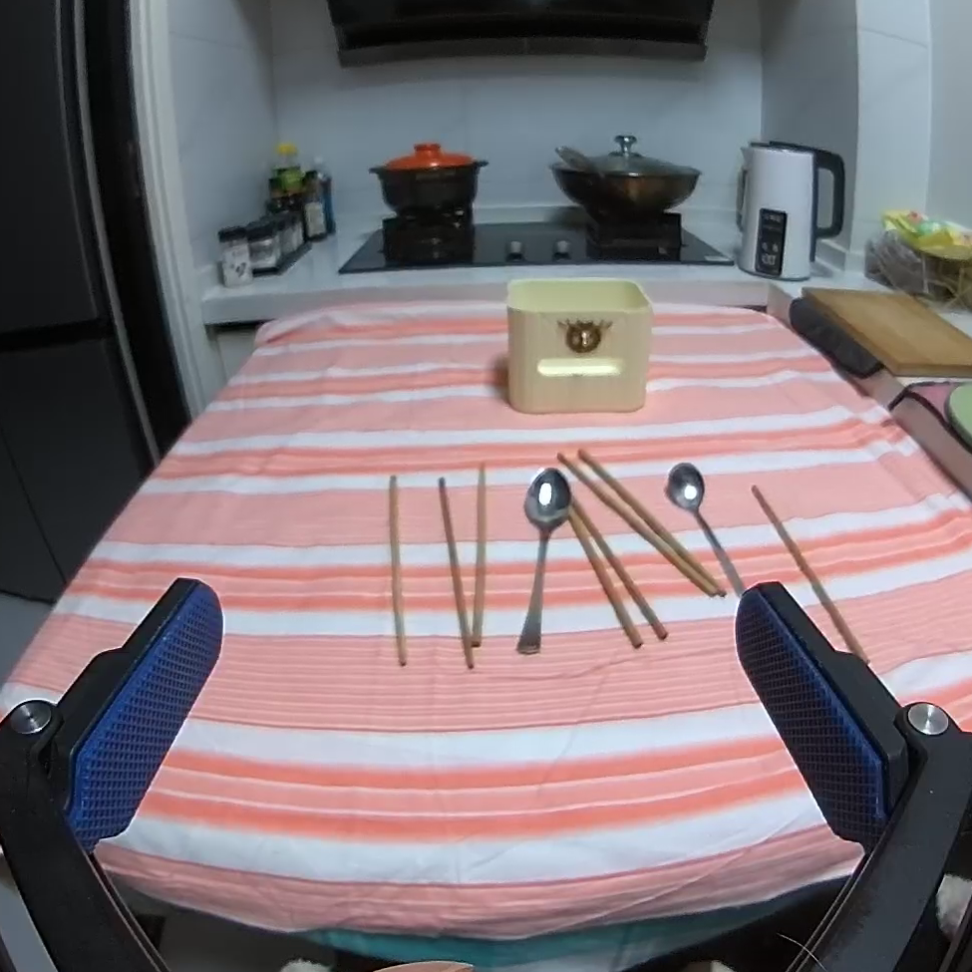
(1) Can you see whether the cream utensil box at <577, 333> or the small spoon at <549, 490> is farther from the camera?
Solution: the cream utensil box
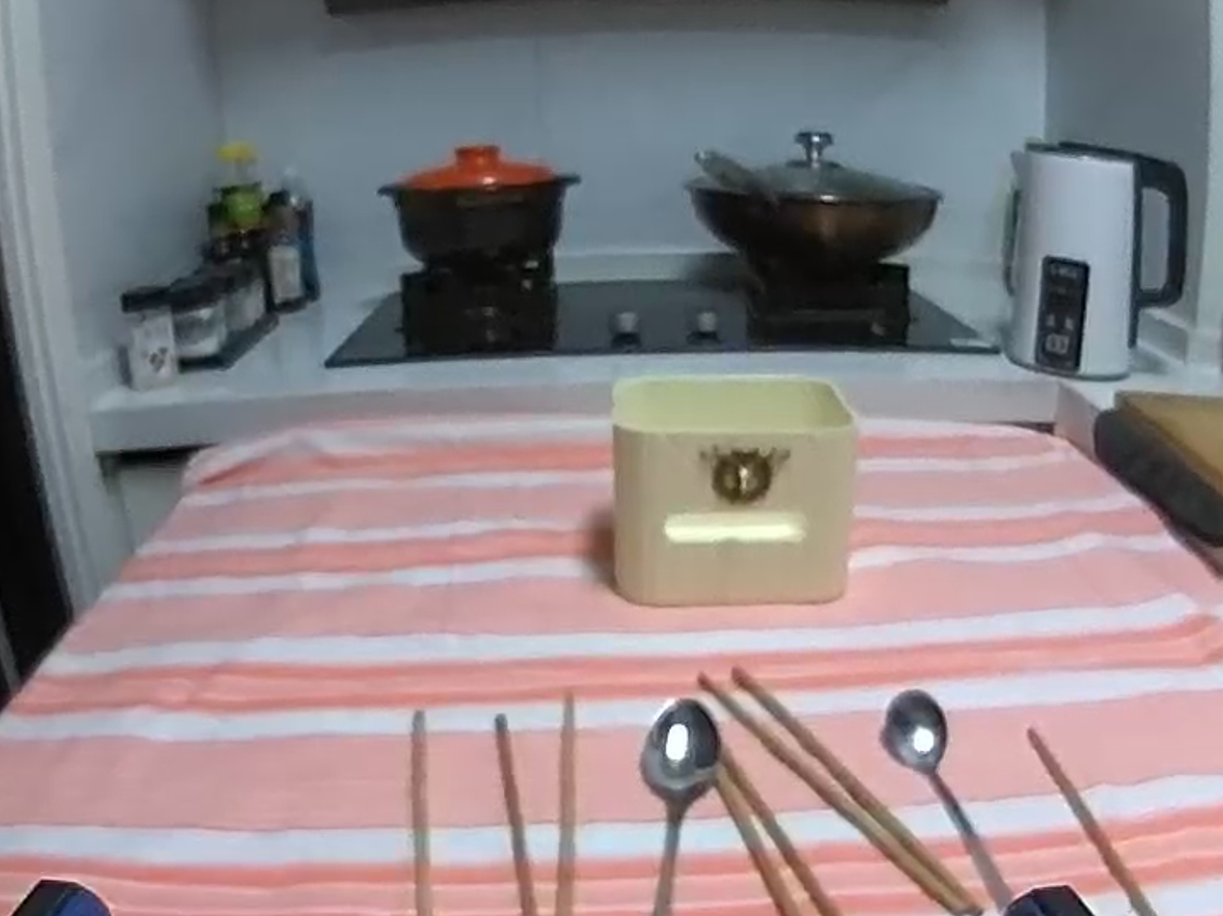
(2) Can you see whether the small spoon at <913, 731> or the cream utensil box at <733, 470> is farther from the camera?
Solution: the cream utensil box
